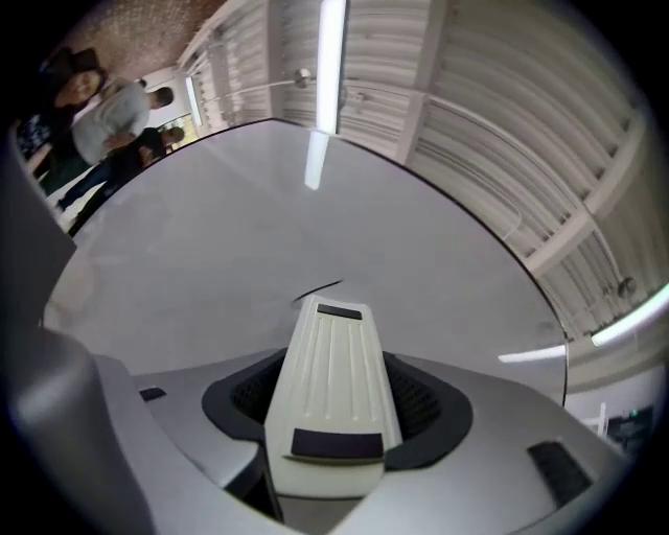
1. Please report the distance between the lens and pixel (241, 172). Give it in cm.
The camera is 20.6 cm from pixel (241, 172).
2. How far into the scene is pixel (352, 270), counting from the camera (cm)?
I'd estimate 15.1 cm.
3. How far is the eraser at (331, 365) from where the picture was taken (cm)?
Estimated at 7.6 cm.
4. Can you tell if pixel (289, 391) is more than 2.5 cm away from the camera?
yes
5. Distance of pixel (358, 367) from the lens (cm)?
It's about 7.7 cm away.
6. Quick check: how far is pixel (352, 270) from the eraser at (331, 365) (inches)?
About 3.6 in apart.
